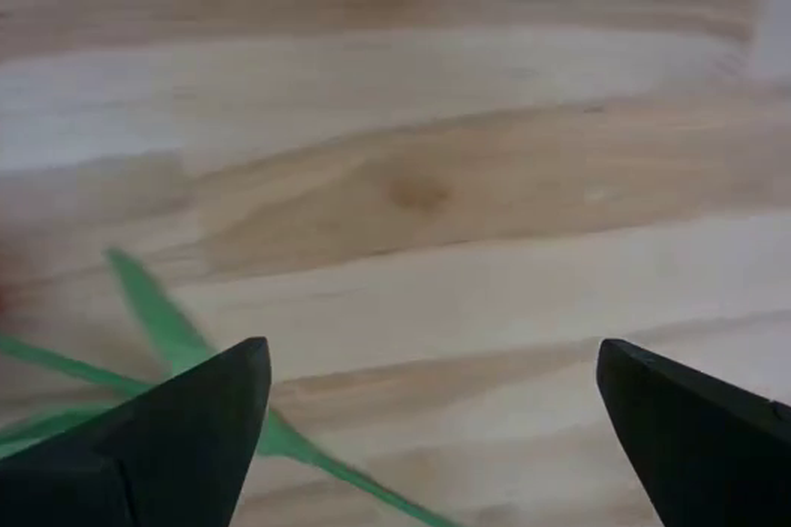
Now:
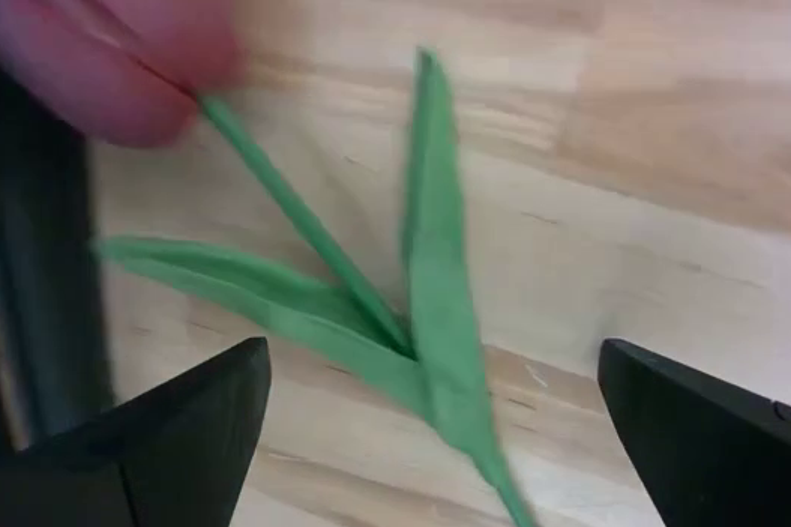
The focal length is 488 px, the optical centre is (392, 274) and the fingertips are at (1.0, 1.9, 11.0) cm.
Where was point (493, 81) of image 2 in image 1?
[160, 248]
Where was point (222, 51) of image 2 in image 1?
out of view
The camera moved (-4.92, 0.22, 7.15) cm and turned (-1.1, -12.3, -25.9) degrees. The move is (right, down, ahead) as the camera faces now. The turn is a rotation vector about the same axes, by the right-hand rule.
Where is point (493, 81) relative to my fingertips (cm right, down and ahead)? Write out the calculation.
Same point in image 1: (160, 248)
Lens distortion: small
With the camera's turn undone = (160, 248) rotated by (1.1, 12.3, 25.9) degrees = (308, 171)
Disparity in x = 308 - 493 = -185 px
Pixels from centre = 308 - 392 = -84 px
Depth = (focal length × move right - pixels from centre × move ahead) / disparity = (488 × (-4.92) - (-84) × 7.15) / (-185) = (-2400.96 - (-600.6)) / (-185) = -1800.36 / (-185) = 9.7 cm
Right of the camera = (x - centre x) × depth / focal length = (493 - 392) × 9.7 / 488 = 2.0 cm
Down from the camera = (y - centre y) × depth / focal length = (81 - 274) × 9.7 / 488 = -3.8 cm
Offset = (right, down, depth) - fingertips = (2.0, -3.8, 9.7) - (1.0, 1.9, 11.0) = (1.0, -5.7, -1.3) cm
Between the fingers? no
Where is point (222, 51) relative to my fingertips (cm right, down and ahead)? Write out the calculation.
Same point in image 1: out of view, so can't triangulate
Depth ≈ 9.9 cm
Right of the camera = (x - centre x) × depth / focal length = (222 - 392) × 9.9 / 488 = -3.4 cm
Down from the camera = (y - centre y) × depth / focal length = (51 - 274) × 9.9 / 488 = -4.5 cm
Offset = (right, down, depth) - fingertips = (-3.4, -4.5, 9.9) - (1.0, 1.9, 11.0) = (-4.4, -6.4, -1.1) cm
Between the fingers? no
